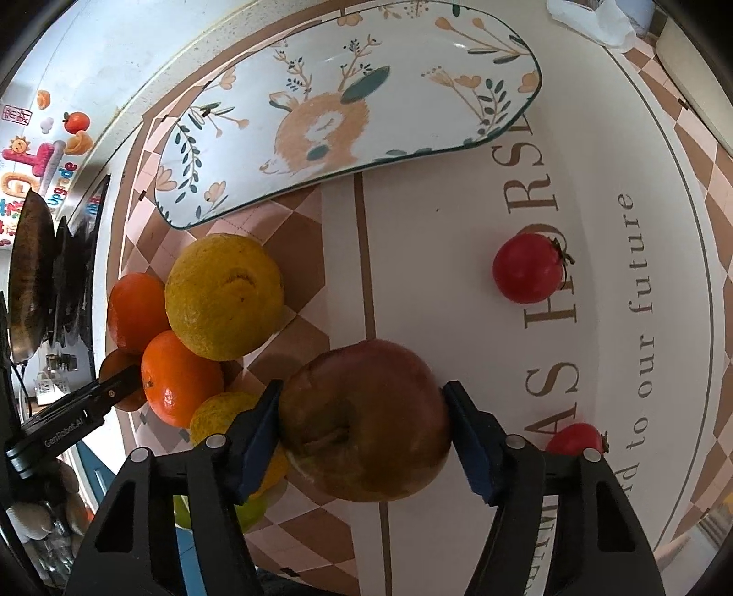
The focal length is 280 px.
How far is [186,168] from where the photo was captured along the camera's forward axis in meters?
0.175

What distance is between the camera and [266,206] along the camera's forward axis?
160 mm

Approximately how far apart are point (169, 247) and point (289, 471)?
7.78 inches

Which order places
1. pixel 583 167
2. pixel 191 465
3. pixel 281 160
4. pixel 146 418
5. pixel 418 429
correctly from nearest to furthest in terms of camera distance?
pixel 191 465, pixel 418 429, pixel 583 167, pixel 281 160, pixel 146 418

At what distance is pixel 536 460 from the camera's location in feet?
0.202

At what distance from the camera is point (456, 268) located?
4.94 inches

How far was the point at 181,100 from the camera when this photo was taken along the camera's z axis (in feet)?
0.717

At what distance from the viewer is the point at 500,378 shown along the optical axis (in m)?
0.117

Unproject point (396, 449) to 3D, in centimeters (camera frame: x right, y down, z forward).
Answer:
(1.0, 4.2, 8.0)

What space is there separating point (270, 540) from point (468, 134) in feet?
0.952

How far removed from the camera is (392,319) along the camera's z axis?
134 mm

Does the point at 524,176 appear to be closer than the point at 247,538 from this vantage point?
Yes

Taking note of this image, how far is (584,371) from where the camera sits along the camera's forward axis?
104 millimetres

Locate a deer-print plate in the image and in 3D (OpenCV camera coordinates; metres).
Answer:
(348, 106), at (-0.009, -0.123, 0.137)

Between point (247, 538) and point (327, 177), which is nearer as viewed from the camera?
point (327, 177)

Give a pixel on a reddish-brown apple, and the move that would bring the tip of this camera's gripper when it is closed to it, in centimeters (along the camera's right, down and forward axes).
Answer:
[364, 422], offset (-0.1, -0.3, -4.7)

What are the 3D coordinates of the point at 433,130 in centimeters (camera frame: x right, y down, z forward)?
(3.5, -9.1, 11.9)

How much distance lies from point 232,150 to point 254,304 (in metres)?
0.134

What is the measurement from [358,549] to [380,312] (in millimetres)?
154
